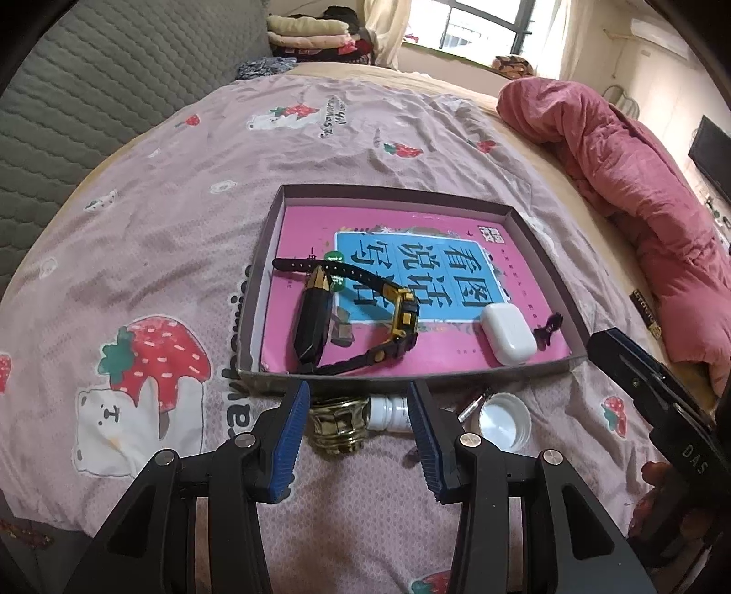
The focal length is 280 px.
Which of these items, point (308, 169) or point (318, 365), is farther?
point (308, 169)

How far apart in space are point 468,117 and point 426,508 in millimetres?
830

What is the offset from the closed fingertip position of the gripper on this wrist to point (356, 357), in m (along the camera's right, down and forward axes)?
(-0.003, -0.006, 0.052)

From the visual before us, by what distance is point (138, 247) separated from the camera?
23.4cm

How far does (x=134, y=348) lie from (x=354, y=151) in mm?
414

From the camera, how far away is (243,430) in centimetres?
16.7

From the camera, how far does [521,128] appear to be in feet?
2.386

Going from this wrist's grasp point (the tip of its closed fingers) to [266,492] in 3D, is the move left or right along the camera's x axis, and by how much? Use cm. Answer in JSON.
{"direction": "left", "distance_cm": 2.5}

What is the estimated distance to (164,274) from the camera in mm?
227

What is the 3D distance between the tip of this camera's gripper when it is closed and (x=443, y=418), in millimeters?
50

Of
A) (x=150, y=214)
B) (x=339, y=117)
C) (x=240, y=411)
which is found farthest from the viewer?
(x=339, y=117)

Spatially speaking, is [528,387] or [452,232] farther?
[452,232]

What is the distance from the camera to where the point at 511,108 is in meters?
0.725

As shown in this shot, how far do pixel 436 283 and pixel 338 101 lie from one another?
0.595m

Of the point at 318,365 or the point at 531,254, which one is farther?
the point at 531,254

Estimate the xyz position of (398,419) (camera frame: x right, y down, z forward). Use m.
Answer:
(0.025, 0.071, 0.179)

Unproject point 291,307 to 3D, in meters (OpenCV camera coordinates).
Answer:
(-0.058, -0.005, 0.229)

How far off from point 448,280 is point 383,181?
0.202 m

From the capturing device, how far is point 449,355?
21.9 centimetres

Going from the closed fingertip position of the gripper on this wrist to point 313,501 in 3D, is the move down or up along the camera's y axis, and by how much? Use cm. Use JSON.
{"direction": "down", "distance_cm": 8.7}

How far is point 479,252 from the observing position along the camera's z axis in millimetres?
303

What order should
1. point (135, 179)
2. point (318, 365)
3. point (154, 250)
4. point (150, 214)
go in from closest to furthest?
point (318, 365) → point (154, 250) → point (150, 214) → point (135, 179)

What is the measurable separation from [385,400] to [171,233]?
0.277 m

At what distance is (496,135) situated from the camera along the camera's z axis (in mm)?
523

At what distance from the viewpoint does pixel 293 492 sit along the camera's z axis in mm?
152

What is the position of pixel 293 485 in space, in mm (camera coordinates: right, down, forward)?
(-43, 112, 155)
